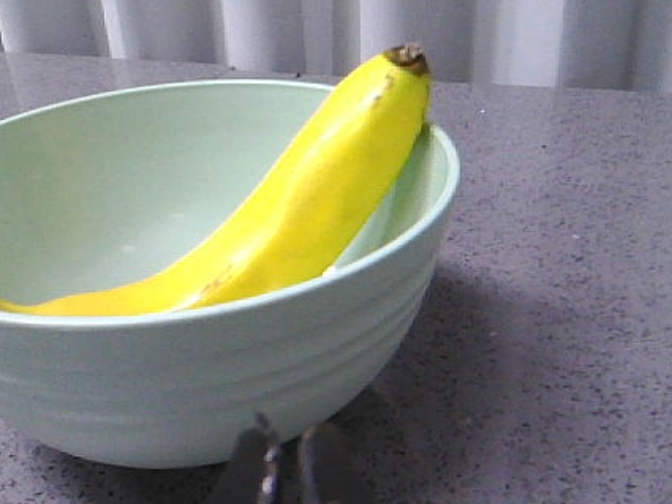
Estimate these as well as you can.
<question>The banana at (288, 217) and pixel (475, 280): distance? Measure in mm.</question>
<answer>128 mm.</answer>
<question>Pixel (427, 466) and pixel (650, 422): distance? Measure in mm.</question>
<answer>84 mm.</answer>
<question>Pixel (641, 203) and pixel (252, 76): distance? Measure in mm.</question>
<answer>383 mm.</answer>
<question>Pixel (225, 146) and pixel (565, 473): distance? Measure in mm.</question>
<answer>197 mm.</answer>
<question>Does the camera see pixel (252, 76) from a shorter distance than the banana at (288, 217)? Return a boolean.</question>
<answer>False</answer>
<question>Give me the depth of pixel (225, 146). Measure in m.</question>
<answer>0.352 m.</answer>
